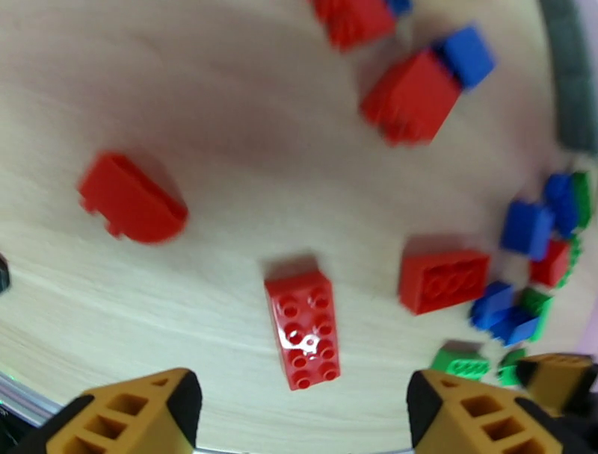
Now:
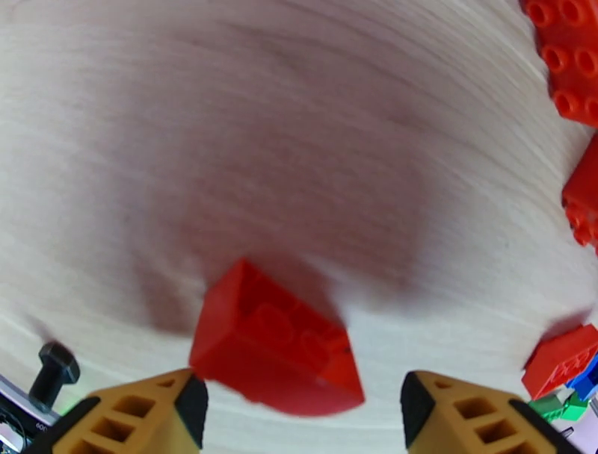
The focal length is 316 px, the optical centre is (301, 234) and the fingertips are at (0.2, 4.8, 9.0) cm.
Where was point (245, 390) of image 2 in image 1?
[112, 220]
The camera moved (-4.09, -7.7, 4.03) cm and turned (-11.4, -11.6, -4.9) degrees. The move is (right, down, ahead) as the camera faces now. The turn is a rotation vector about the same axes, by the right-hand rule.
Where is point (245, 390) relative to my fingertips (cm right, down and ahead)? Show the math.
Same point in image 1: (112, 220)
Lens distortion: too large to triangulate
Depth by eye ≈ 7.2 cm
Right of the camera ≈ -1.4 cm
Down from the camera ≈ 4.0 cm
Offset = (right, down, depth) − fingertips = (-1.4, 4.0, 7.2) − (0.2, 4.8, 9.0) = (-1.6, -0.8, -1.8) cm
Between the fingers? maybe
